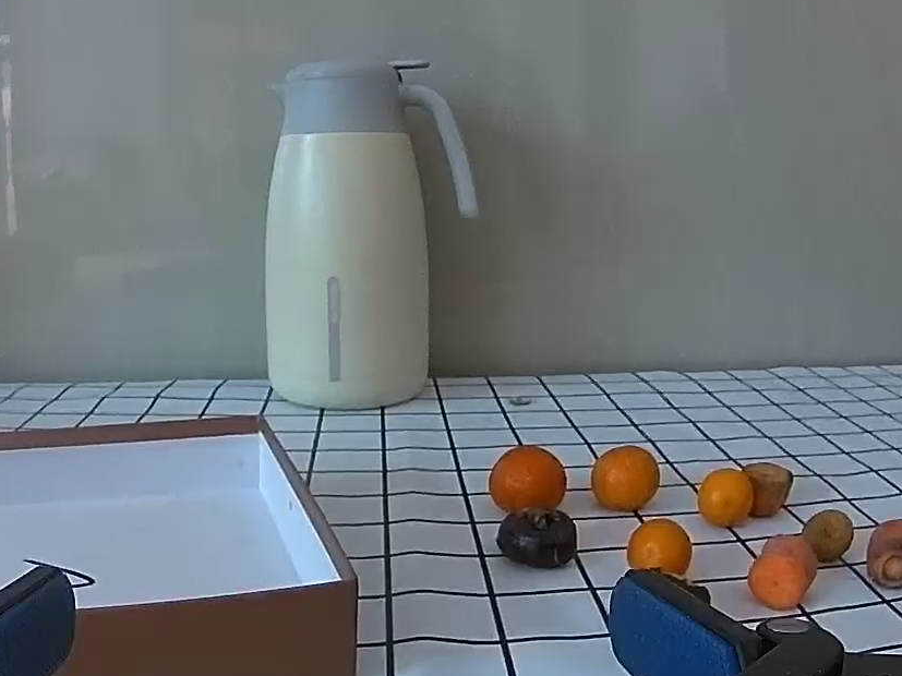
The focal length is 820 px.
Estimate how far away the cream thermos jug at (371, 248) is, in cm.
65.0
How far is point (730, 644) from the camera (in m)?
0.098
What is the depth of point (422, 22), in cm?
69.6
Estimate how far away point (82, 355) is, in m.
0.774
